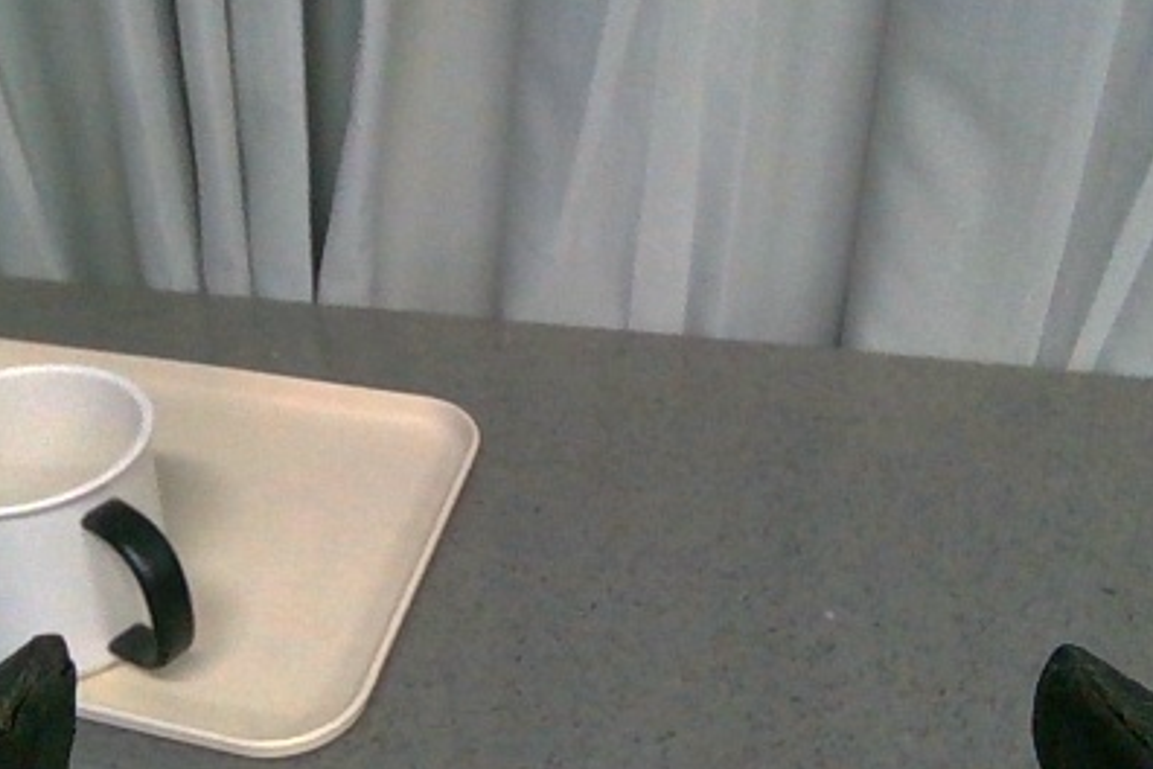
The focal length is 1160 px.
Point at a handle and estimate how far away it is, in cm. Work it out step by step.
Position in the image: (152, 642)
Opposite edges: (123, 502), (160, 664)
Size in the image = √((160 − 123)² + (664 − 502)²) = 166 px
Physical size ≈ 6.0 cm
Depth = focal length × physical size / size in the image = 1160 × 6.0 / 166 = 41.9 cm
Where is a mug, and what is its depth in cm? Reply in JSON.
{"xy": [16, 473], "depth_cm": 46.1}
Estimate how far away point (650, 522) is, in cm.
51.6
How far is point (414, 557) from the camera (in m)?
0.49
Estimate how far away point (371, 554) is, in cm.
49.5
